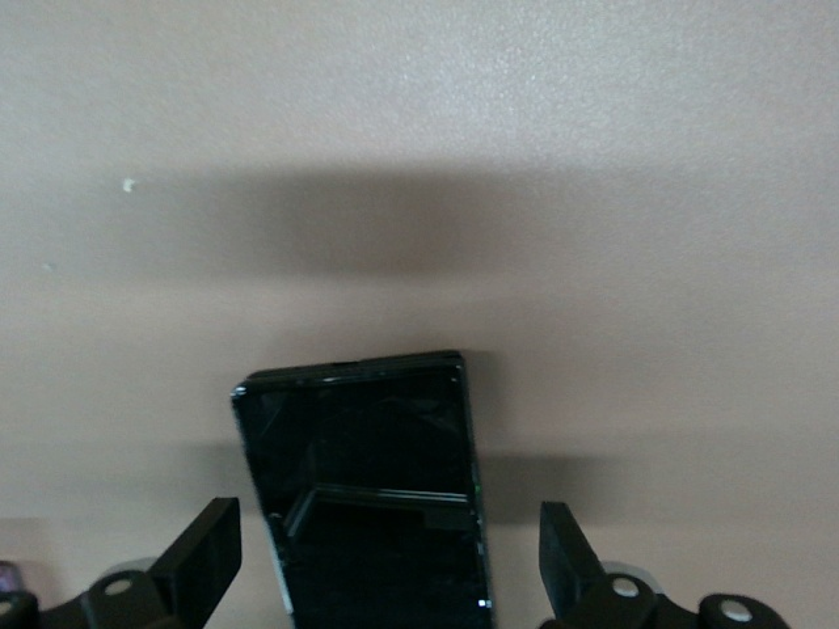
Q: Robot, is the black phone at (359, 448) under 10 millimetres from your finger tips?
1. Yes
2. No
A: 2
